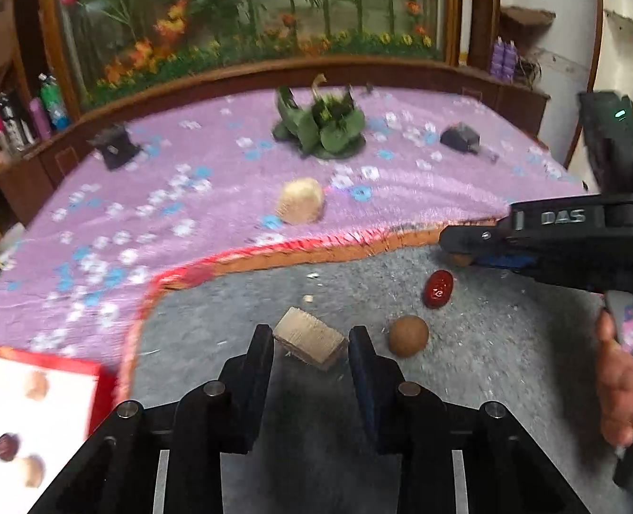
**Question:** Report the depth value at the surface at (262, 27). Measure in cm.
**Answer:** From the viewpoint of this photo, the surface at (262, 27) is 94.4 cm away.

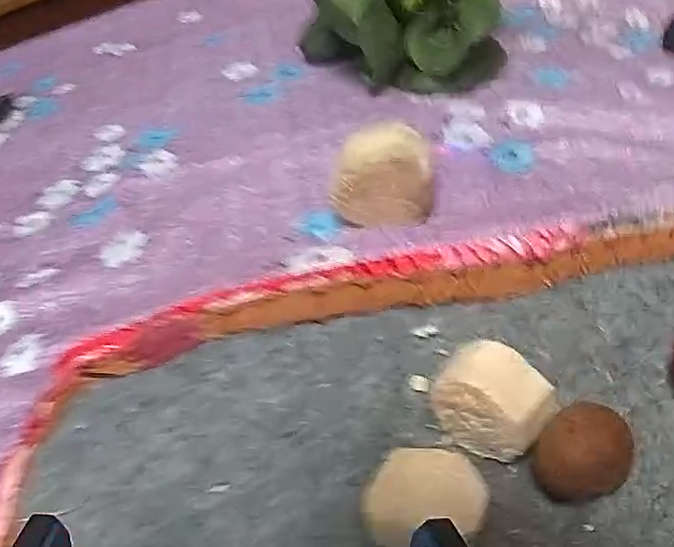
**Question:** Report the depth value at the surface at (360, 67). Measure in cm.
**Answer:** From the viewpoint of this photo, the surface at (360, 67) is 37.1 cm away.

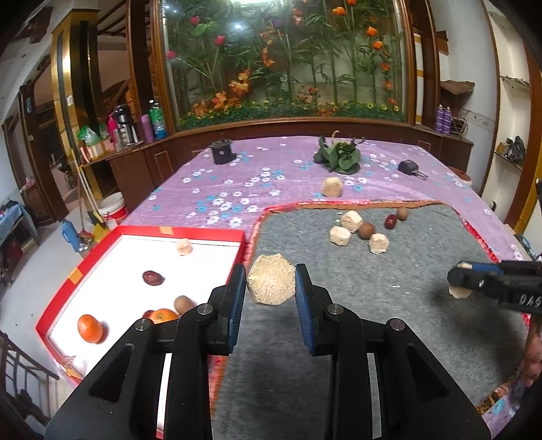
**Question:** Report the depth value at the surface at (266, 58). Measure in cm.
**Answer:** From the viewpoint of this photo, the surface at (266, 58) is 107.1 cm away.

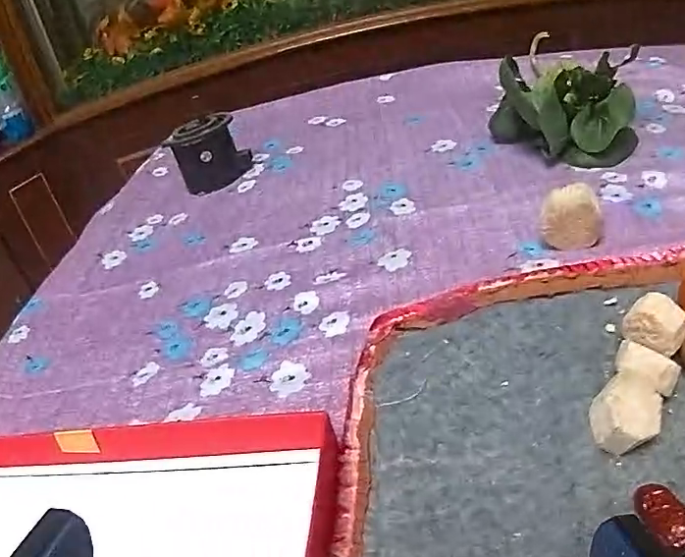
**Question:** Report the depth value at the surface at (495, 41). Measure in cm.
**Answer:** From the viewpoint of this photo, the surface at (495, 41) is 128.3 cm away.

